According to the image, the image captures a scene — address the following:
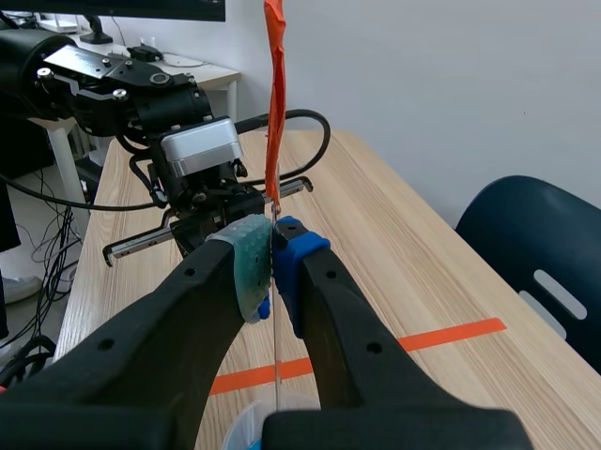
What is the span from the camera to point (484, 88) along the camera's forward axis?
0.949m

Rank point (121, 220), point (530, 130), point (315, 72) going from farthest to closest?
1. point (315, 72)
2. point (530, 130)
3. point (121, 220)

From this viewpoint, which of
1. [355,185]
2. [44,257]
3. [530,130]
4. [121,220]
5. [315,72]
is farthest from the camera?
[44,257]

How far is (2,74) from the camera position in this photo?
27.3 cm

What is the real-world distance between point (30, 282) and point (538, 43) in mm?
1724

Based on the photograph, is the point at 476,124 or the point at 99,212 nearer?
the point at 99,212

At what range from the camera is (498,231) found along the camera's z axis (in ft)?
2.345

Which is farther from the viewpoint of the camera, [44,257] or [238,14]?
[44,257]

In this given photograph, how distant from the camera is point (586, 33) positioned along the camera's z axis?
2.579 feet

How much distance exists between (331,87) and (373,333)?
121.3 cm

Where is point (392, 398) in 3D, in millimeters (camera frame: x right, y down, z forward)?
(13, 26, 55)

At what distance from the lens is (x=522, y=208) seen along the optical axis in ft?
2.254

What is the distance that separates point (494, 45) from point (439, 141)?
280 millimetres

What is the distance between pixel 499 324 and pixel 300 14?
1050 millimetres

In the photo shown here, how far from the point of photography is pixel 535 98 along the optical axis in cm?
89.5

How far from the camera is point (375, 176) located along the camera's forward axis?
2.598 ft

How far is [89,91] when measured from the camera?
28.2 cm

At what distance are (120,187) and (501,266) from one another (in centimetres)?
74.5

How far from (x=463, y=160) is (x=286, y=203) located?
0.644 meters

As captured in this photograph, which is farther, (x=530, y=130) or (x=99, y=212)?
(x=530, y=130)

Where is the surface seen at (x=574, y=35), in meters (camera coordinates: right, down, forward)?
(0.590, -0.415, 0.799)

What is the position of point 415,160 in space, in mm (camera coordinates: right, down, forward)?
(341, -195, 1149)

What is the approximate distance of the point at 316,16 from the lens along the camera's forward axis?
1103mm
